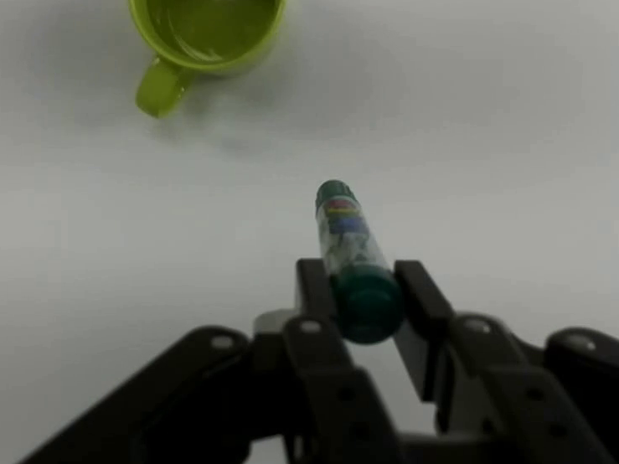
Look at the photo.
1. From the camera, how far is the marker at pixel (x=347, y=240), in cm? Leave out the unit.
18
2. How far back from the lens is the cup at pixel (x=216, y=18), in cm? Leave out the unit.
41
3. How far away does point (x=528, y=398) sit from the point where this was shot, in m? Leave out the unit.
0.10
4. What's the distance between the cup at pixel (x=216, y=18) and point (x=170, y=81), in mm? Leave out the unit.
98
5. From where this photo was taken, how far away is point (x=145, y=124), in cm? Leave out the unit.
42
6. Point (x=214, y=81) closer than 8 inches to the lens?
no
